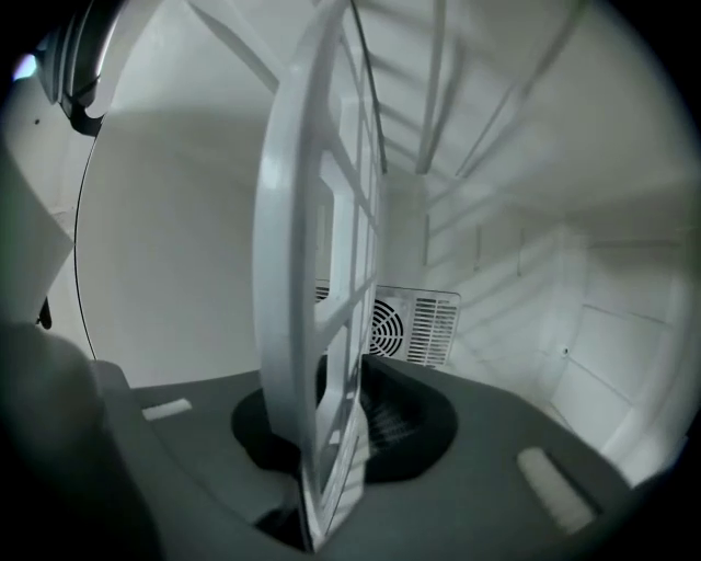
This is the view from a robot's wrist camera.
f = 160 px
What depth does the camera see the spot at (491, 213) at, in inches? 5.6 in.
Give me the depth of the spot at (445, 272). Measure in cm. 16.2 cm.
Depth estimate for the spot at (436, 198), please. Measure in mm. 157 mm.
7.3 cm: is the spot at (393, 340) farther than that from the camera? Yes.
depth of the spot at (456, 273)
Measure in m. 0.160 m.
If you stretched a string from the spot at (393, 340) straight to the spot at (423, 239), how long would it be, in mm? 117 mm.
